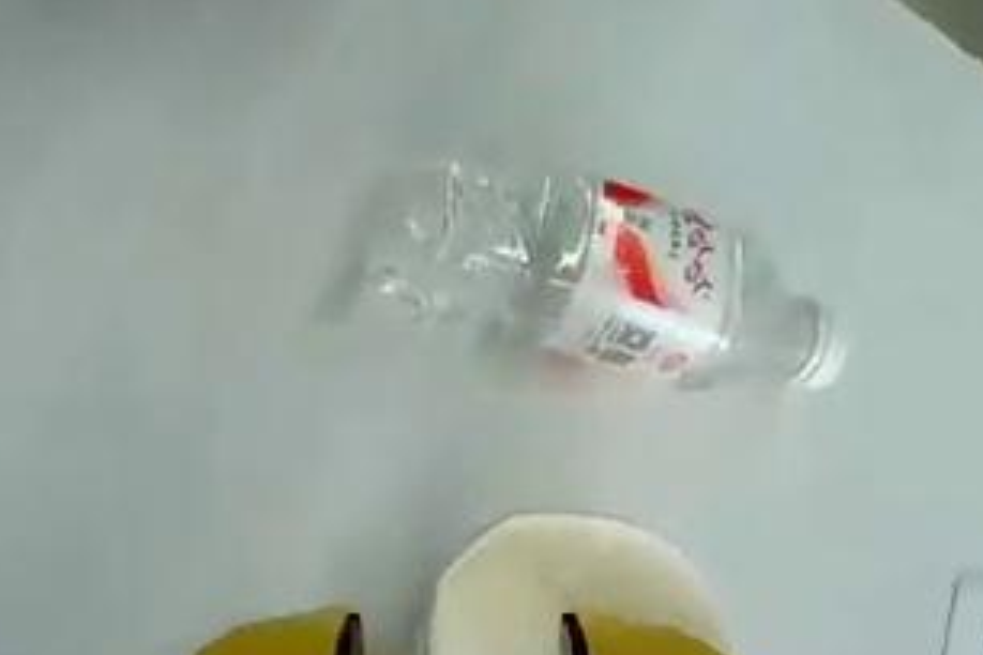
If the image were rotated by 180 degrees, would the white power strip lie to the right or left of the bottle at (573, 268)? left
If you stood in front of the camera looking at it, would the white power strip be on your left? yes
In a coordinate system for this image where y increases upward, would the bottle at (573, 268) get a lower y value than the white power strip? no
